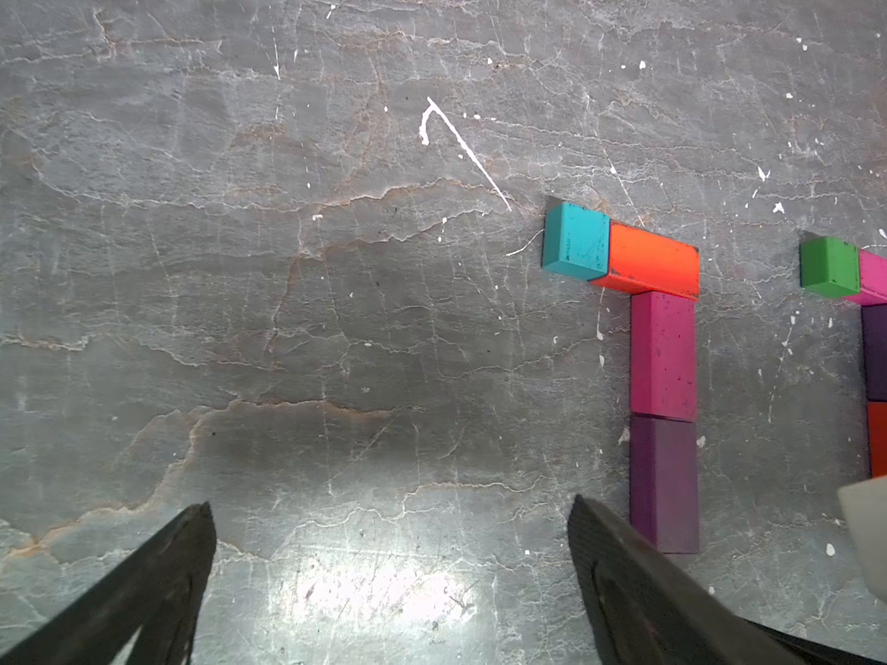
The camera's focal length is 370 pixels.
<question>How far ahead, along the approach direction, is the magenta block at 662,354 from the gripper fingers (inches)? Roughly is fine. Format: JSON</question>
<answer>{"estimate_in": 4}</answer>
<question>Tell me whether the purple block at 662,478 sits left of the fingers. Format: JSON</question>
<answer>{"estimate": false}</answer>
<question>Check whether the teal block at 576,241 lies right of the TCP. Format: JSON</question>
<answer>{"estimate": true}</answer>
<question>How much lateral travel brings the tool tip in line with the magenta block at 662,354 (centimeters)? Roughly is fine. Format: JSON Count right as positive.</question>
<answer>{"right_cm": 14}</answer>
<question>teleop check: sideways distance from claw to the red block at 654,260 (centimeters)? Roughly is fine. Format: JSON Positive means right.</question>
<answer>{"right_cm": 14}</answer>
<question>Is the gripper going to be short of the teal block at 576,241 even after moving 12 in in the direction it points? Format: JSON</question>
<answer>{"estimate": false}</answer>
